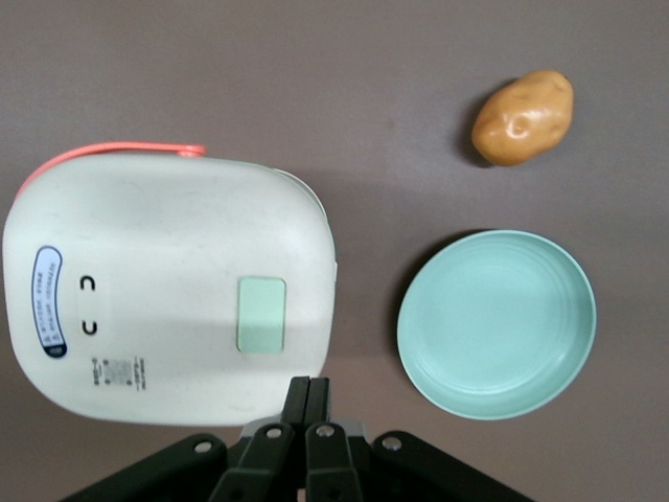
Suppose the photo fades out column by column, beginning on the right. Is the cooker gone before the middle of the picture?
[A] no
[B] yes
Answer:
A
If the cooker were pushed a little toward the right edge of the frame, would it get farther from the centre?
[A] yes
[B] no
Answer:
B
